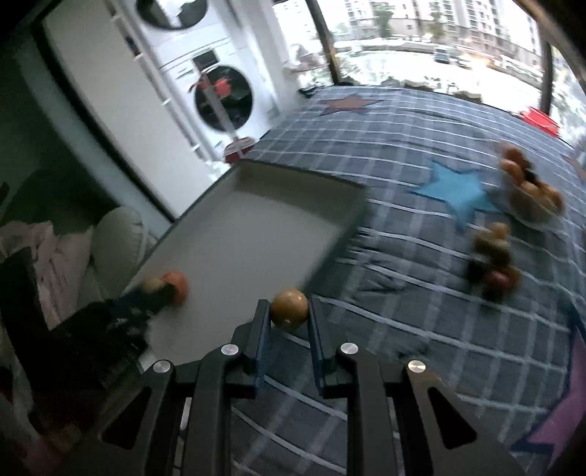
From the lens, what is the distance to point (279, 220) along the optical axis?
0.264m

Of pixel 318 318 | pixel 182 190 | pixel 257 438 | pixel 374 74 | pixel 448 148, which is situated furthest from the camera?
pixel 374 74

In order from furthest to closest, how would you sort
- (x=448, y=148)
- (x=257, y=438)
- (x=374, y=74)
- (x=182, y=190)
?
(x=374, y=74) > (x=182, y=190) > (x=448, y=148) > (x=257, y=438)

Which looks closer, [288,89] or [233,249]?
[233,249]

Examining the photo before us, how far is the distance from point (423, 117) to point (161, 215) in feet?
3.366

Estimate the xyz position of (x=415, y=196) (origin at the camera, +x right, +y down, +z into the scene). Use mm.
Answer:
(147, -62, 225)

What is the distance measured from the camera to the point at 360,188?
21.5 centimetres

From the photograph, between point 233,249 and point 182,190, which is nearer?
point 233,249

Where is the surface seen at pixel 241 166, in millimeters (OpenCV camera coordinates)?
(-70, -126, 319)

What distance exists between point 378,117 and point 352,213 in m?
0.287

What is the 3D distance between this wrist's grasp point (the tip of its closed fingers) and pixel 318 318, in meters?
0.036

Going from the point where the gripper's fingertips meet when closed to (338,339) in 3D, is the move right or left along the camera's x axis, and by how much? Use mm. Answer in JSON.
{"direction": "right", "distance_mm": 19}

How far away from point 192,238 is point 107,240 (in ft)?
1.739

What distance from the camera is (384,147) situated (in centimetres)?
29.1

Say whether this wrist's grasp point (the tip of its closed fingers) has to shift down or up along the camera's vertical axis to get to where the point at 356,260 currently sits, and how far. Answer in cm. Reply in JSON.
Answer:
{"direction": "up", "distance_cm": 2.7}

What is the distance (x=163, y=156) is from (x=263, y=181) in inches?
29.06

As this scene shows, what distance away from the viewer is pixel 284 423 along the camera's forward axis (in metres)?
0.141

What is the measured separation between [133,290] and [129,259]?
47.5cm

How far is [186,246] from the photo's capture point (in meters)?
0.291

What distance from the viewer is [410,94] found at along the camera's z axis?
0.383 m

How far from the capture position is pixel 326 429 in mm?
130

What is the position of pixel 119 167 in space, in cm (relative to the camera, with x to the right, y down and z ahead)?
(-67.7, -33.5, 67.4)

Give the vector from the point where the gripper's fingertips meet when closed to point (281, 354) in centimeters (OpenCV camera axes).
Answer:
(-0.6, 5.2, 4.8)

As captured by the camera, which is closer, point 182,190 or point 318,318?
point 318,318

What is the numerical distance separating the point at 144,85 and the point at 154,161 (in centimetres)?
33.9

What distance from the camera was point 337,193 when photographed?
0.783ft

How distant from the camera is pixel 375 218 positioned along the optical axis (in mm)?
225
